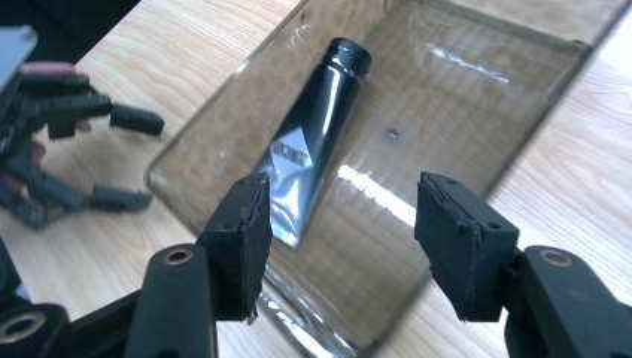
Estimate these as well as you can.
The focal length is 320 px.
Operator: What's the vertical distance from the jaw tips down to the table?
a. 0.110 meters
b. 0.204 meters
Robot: a.
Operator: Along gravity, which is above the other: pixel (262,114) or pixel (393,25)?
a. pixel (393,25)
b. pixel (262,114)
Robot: b.
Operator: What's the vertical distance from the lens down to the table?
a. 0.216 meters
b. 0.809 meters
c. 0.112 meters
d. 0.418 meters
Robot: a.
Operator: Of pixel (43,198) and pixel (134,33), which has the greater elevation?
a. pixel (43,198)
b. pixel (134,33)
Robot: a.
